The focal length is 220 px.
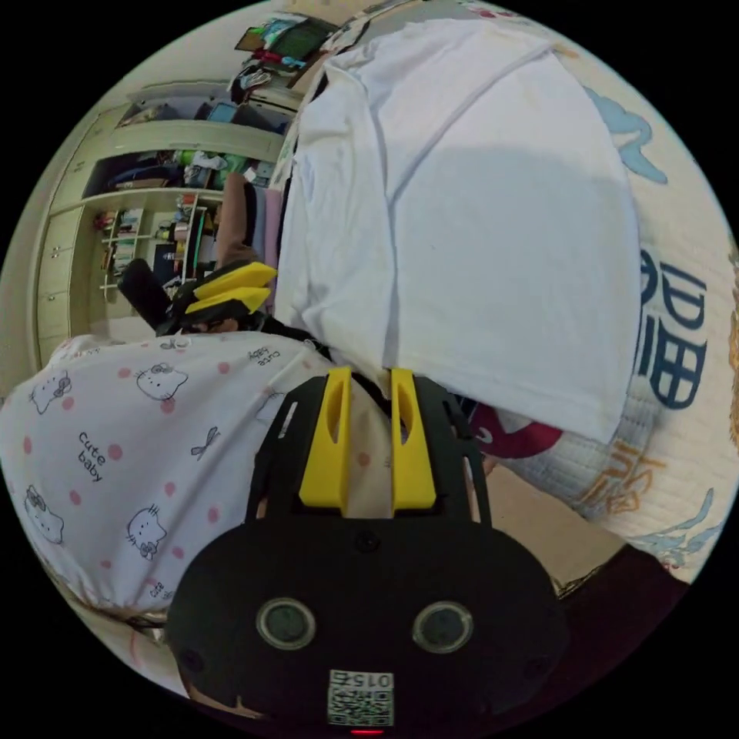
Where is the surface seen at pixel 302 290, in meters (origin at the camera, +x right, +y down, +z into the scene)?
(-0.112, -0.139, 0.329)

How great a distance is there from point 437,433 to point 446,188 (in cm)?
18.5

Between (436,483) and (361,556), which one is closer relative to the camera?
(361,556)

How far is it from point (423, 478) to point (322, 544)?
3.8 cm

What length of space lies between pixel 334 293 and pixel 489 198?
0.655 feet

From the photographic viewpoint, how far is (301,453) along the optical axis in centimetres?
7.3

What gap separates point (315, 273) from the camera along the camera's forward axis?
0.299m

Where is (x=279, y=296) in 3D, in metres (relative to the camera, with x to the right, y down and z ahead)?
(-0.199, -0.170, 0.428)

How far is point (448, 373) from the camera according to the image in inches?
6.08

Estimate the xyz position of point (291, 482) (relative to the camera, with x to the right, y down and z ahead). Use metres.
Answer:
(-0.026, 0.035, 0.064)

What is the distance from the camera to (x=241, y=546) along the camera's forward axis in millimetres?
40

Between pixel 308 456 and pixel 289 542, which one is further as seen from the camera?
pixel 308 456

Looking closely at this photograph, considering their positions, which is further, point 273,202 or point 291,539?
point 273,202

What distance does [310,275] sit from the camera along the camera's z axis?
30.9 cm

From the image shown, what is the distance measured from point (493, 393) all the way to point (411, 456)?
0.298 ft

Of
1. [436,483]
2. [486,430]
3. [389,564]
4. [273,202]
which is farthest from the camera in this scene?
[273,202]

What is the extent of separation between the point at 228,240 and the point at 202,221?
2188mm

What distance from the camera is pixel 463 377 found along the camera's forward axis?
0.146 metres

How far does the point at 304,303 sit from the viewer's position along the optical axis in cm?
33.2

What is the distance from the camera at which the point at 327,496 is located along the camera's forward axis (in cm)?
6.1

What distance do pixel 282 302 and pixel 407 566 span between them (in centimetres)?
46.5

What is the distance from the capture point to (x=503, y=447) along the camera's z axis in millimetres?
154

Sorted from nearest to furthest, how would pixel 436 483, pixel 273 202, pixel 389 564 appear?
pixel 389 564 → pixel 436 483 → pixel 273 202
